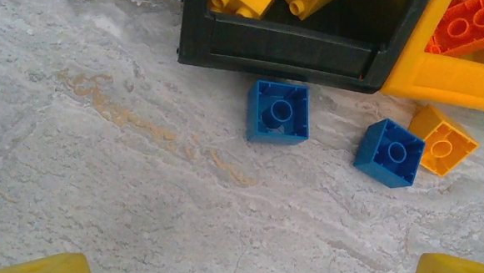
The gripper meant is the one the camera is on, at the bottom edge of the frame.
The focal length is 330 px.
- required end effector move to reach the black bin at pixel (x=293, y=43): 0.02 meters to the right; 0.05 meters up; 0.11 meters forward
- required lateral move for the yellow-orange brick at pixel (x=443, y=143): Right
